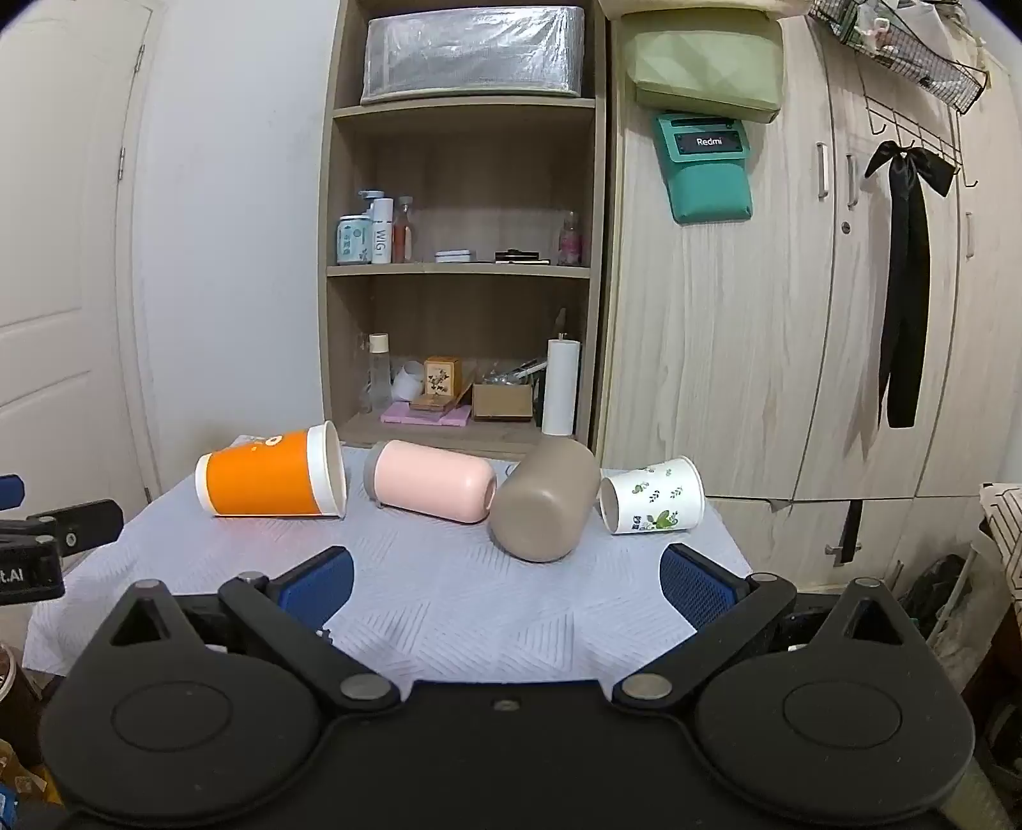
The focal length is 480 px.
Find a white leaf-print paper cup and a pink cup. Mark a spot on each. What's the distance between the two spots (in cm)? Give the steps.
White leaf-print paper cup: pixel (662, 497), depth ≈ 40.2 cm
Pink cup: pixel (423, 479), depth ≈ 41.8 cm
Offset across the image ≈ 21.1 cm
Depth offset = 41.8 - 40.2 = 1.6 cm
Distance = sqrt(offset across the image^2 + depth offset^2) = sqrt(21.1^2 + 1.6^2) = 21.2 cm
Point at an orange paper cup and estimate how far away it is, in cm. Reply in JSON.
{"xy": [292, 474], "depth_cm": 38.0}
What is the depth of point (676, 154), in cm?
56.6
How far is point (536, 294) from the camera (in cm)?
102.3
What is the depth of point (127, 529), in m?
0.35
